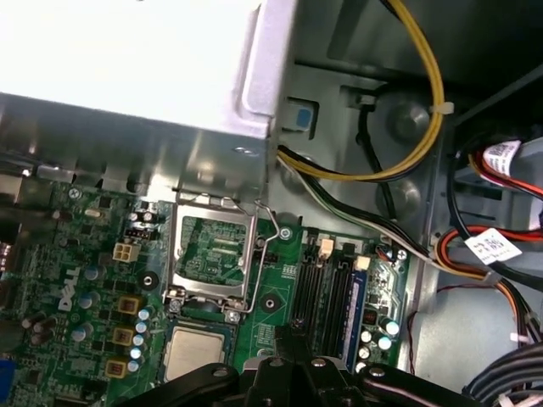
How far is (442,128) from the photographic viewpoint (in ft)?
0.729

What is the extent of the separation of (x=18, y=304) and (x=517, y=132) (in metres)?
0.286

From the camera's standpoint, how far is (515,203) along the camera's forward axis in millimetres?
216

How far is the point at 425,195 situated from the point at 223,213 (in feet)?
0.440

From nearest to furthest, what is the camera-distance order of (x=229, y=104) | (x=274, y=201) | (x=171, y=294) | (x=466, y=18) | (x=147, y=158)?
1. (x=229, y=104)
2. (x=147, y=158)
3. (x=466, y=18)
4. (x=171, y=294)
5. (x=274, y=201)

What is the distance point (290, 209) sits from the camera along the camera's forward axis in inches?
8.60

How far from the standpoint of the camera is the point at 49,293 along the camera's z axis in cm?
20.3

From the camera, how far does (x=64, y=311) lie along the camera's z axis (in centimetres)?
20.2

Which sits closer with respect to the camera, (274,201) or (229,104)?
(229,104)

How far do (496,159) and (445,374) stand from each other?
0.142 meters

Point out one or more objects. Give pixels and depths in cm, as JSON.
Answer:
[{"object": "cpu", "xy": [193, 351], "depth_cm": 19.4}, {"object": "grey power-supply box", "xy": [128, 69], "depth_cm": 6.9}]

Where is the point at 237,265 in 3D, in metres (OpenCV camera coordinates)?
(-0.021, 0.036, 0.206)

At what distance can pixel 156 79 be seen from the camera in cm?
6.9

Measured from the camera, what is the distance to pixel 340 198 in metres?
0.220

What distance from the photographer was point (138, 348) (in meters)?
0.192

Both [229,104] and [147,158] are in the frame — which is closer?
[229,104]

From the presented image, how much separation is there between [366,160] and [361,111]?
34mm

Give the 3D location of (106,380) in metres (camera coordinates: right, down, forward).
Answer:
(-0.099, 0.103, 0.198)
